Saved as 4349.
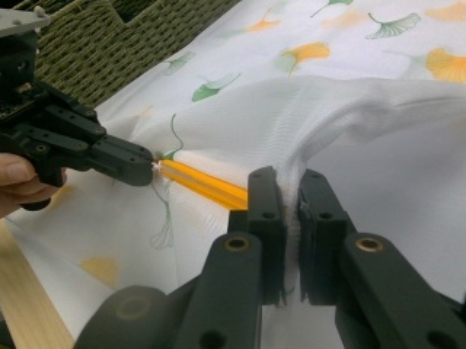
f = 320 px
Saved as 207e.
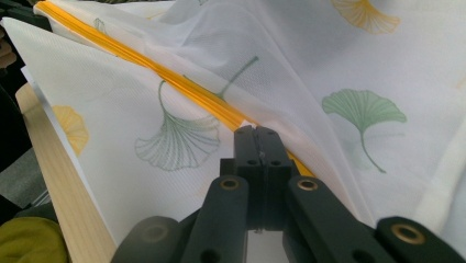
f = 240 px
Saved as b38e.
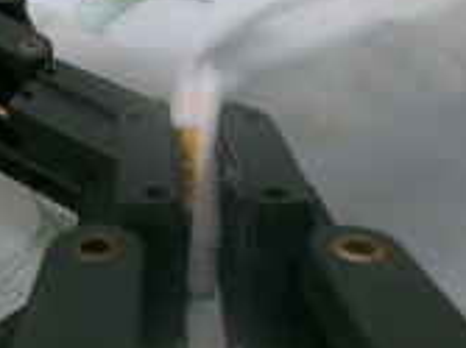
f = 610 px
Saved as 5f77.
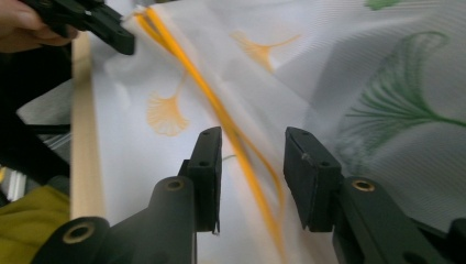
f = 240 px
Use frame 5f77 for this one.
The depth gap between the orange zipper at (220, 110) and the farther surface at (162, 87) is 4.2cm.
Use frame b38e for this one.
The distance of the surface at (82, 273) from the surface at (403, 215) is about 13.5cm.
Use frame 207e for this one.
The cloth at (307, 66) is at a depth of 18.1cm.
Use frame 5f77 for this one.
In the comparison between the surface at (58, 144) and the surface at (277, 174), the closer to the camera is the surface at (277, 174).
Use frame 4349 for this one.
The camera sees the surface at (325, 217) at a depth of 8.0cm.
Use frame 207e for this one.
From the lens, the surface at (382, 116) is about 15.3cm away.
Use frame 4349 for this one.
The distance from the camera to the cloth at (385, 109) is 13.5cm.
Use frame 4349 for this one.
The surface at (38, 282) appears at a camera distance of 28.3cm.
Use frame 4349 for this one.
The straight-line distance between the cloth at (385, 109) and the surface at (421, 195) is 7.8cm.
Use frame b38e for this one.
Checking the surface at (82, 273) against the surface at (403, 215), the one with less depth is the surface at (82, 273).
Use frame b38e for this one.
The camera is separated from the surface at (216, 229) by 9.4cm.
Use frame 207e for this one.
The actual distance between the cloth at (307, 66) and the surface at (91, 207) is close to 23.1cm.
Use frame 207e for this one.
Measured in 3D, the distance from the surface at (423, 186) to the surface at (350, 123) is 5.3cm.
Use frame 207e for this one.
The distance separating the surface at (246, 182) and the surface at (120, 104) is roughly 13.1cm.
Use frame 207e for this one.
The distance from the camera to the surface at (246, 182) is 7.2cm.
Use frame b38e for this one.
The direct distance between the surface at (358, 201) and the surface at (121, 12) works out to 13.3cm.
